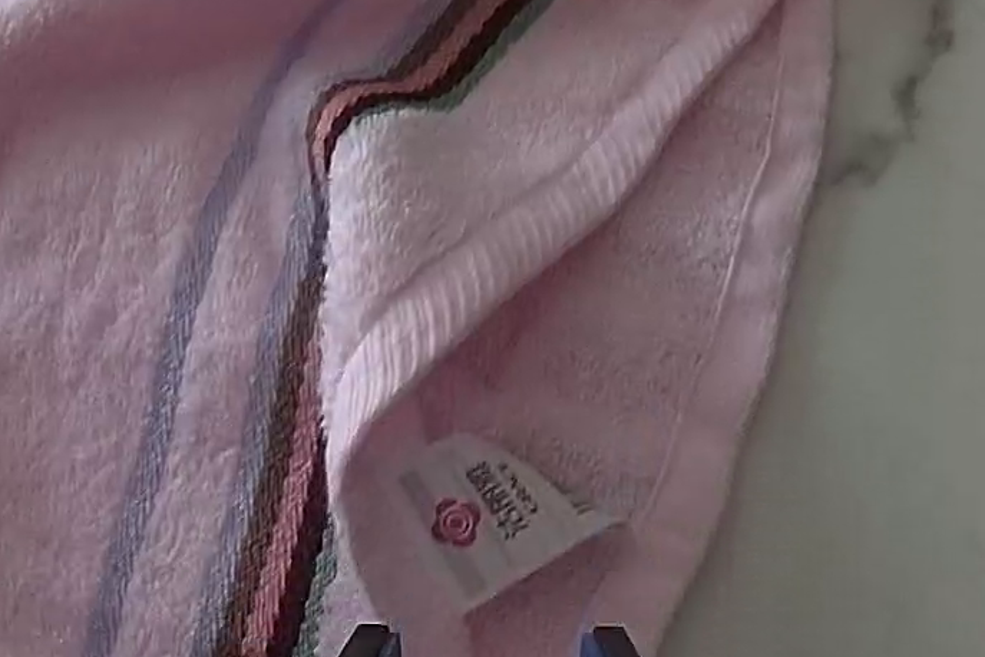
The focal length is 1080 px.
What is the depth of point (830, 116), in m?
0.265
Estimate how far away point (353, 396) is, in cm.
19.2
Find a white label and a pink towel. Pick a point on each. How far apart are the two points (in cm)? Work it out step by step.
White label: pixel (483, 518), depth ≈ 20.0 cm
Pink towel: pixel (13, 299), depth ≈ 23.0 cm
Gap in the image plane ≈ 11.8 cm
Depth gap = 23.0 - 20.0 = 3.0 cm
Straight-line distance = sqrt(gap in the image plane^2 + depth gap^2) = sqrt(11.8^2 + 3.0^2) = 12.2 cm
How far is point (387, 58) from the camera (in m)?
0.251
